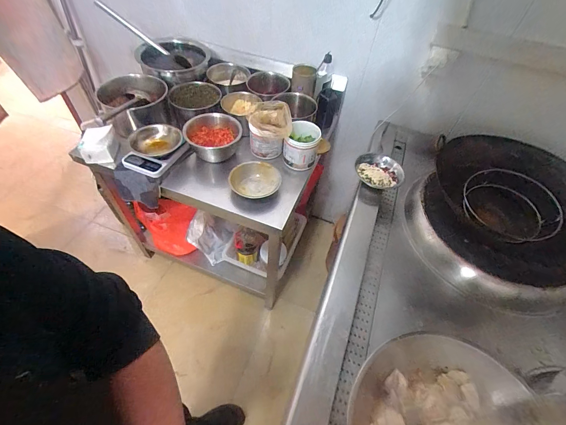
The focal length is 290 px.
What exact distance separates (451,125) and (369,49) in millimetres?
448

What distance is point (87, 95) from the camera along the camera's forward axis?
1.567m

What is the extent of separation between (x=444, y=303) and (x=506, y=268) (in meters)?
0.207

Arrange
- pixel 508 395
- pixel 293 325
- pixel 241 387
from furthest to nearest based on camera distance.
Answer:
pixel 293 325, pixel 241 387, pixel 508 395

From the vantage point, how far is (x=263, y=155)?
1.041 meters

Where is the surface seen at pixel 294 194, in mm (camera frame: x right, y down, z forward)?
(40, -59, 957)

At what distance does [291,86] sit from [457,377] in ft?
3.511

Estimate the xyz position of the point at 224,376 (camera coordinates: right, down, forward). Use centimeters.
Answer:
(-26.2, 73.9, 130.3)

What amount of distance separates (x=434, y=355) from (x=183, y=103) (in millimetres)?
1183

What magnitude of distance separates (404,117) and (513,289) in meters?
0.705

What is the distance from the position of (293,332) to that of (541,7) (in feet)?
5.006

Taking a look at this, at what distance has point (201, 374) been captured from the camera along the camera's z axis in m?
1.285

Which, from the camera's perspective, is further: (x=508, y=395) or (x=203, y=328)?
(x=203, y=328)

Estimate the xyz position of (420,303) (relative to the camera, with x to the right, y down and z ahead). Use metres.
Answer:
(0.380, 0.253, 0.801)

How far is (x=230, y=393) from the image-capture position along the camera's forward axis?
1.260 meters

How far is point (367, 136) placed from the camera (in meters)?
1.409

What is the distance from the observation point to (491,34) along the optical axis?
94.0cm

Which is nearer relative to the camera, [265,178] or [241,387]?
[265,178]

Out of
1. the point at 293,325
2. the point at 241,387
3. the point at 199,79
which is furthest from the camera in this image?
the point at 293,325

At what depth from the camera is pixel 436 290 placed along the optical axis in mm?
822

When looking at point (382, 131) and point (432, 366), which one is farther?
point (382, 131)

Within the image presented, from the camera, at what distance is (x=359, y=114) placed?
1.332m

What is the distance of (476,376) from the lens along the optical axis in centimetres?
61.3
